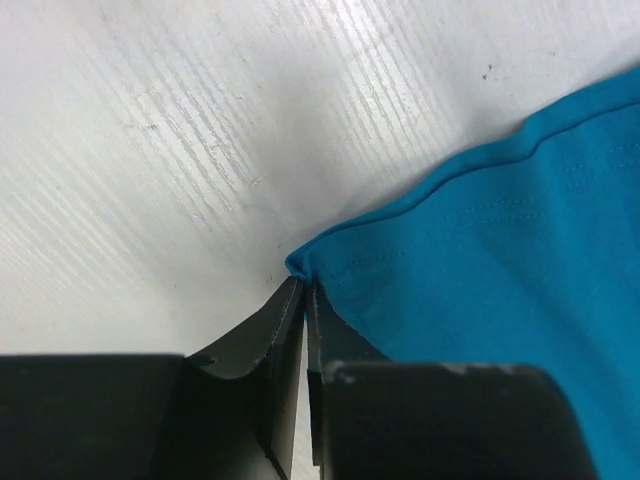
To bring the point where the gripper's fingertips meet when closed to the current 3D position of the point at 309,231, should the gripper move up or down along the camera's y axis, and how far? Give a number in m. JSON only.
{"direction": "up", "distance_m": 0.022}

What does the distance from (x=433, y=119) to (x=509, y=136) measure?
0.086 ft

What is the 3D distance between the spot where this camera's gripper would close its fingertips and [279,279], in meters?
0.01

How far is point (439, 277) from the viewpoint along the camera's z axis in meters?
0.15

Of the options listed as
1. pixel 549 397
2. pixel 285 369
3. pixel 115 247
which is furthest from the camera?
pixel 115 247

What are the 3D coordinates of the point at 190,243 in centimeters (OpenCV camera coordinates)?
(-4.7, 0.0, 14.4)

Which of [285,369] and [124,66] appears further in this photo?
[124,66]

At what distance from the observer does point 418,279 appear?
15.0cm

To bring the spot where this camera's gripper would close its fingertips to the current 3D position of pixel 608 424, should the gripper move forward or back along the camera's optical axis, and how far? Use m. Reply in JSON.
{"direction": "forward", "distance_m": 0.030}

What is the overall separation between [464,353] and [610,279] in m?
0.06

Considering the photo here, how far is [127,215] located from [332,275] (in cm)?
7.7

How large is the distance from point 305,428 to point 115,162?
139 mm

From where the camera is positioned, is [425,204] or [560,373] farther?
[560,373]

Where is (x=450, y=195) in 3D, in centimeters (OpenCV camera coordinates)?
(4.6, -1.7, 13.6)

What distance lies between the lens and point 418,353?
165mm

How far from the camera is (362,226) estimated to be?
0.461ft

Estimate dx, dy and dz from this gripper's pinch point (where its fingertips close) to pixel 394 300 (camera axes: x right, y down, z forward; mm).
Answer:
(35, 5, 5)

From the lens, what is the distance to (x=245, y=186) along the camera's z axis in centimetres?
13.7

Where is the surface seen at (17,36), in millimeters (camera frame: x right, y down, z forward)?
(-91, -63, 117)

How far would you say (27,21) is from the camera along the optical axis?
0.381 ft

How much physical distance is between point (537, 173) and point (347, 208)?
0.214ft

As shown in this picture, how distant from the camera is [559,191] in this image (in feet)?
0.45

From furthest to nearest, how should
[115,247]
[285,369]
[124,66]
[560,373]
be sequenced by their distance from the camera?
[560,373], [115,247], [124,66], [285,369]

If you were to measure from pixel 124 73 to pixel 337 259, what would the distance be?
93mm

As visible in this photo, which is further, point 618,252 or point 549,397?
point 618,252

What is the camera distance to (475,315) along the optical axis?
6.19 inches

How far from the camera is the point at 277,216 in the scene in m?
0.14
